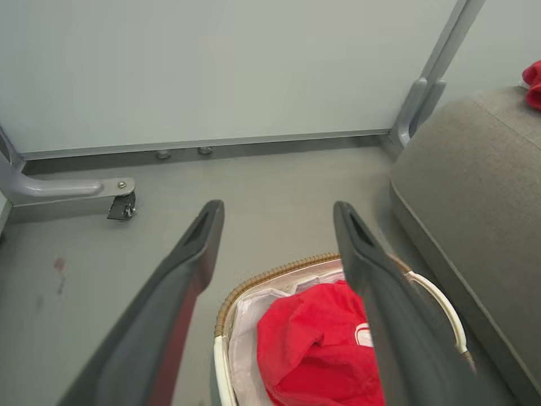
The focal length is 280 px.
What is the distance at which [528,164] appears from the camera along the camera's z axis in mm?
352

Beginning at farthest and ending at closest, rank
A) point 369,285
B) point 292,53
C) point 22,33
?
1. point 292,53
2. point 22,33
3. point 369,285

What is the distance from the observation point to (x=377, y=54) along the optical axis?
0.609 metres

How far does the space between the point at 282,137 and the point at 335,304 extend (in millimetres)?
462

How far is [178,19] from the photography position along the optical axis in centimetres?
45.1

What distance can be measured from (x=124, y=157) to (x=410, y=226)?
2.257 feet

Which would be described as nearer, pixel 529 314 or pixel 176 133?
pixel 529 314

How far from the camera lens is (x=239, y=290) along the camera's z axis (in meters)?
0.350

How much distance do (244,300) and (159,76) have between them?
439mm

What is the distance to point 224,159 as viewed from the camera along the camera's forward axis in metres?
0.736

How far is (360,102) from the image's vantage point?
69.8cm

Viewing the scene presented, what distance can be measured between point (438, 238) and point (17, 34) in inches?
30.36

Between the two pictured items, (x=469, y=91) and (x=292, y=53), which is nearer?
(x=292, y=53)

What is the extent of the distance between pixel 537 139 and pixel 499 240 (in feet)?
0.485

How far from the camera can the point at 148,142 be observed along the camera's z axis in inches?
24.05

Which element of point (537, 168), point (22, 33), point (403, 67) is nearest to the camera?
point (537, 168)

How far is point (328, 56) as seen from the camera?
0.579 metres

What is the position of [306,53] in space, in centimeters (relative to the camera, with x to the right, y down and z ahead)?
(7.7, -31.6, 56.2)

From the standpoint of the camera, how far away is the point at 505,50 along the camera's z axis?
69.2cm

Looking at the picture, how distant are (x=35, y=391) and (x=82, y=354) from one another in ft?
0.231

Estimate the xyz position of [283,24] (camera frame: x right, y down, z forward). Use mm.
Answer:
(25, -341, 505)

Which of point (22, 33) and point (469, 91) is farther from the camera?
point (469, 91)

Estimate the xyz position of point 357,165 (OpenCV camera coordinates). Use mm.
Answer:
(253, -109, 786)
